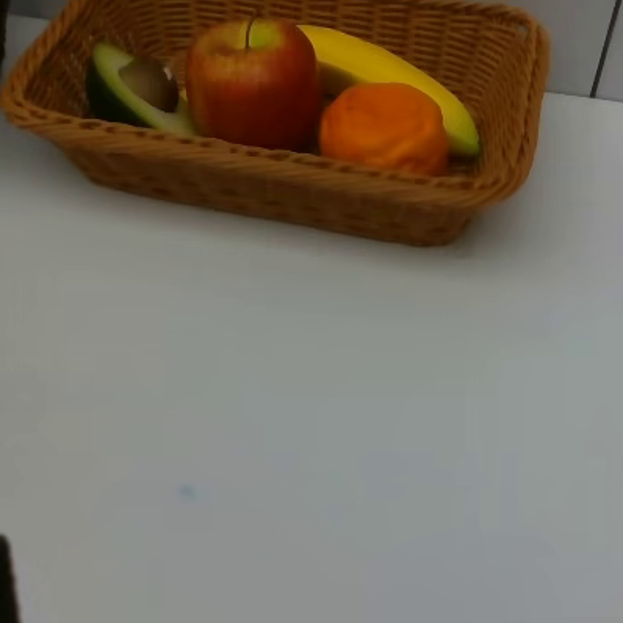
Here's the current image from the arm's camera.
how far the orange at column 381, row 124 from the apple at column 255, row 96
~7.2 centimeters
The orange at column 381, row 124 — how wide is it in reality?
~7.0 centimeters
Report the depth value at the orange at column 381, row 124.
~52.6 centimeters
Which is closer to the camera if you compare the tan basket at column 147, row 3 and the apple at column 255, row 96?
the apple
